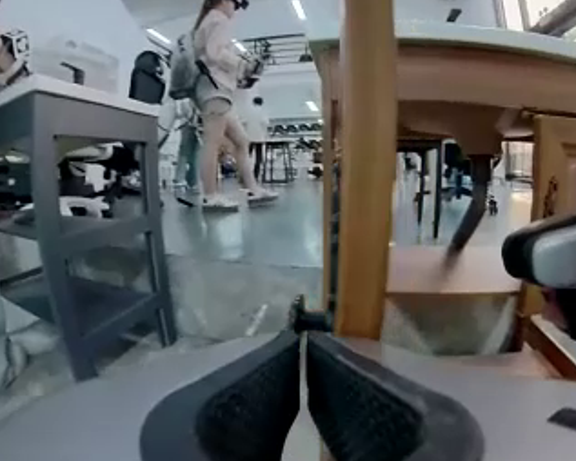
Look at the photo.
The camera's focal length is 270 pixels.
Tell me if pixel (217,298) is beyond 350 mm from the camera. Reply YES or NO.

YES

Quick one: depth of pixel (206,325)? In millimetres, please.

920

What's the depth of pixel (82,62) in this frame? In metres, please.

2.584

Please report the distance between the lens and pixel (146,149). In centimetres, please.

73.6

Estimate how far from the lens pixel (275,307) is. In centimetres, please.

85.0

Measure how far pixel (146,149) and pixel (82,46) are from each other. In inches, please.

135.9

